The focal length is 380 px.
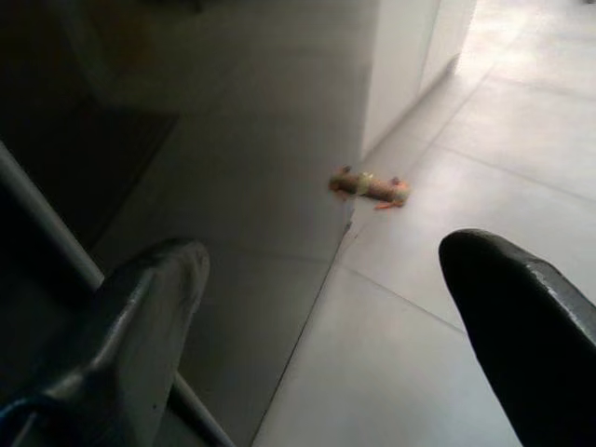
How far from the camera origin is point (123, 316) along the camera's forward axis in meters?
0.06

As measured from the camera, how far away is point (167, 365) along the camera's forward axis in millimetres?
79

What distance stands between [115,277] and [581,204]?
114.0cm

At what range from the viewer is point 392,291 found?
0.82 meters

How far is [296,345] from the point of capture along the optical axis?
792 millimetres

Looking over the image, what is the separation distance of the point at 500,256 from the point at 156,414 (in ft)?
0.25

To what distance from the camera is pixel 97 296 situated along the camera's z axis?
0.06 metres

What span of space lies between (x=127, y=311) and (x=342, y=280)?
79.4 cm

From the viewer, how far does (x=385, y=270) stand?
85.5cm

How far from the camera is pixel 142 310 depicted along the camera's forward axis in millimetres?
68

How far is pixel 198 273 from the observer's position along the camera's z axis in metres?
0.10

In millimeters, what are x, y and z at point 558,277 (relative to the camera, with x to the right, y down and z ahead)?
(50, 11, 74)

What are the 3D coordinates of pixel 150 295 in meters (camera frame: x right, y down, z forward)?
(-0.029, 0.014, 0.071)

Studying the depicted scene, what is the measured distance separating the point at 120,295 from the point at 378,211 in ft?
3.00

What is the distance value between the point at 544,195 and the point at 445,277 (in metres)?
1.04

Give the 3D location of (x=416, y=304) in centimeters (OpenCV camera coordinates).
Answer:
(24.4, 18.2, 80.6)

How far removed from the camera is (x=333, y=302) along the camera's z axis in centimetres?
81.1

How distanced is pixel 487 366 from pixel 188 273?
0.07 m
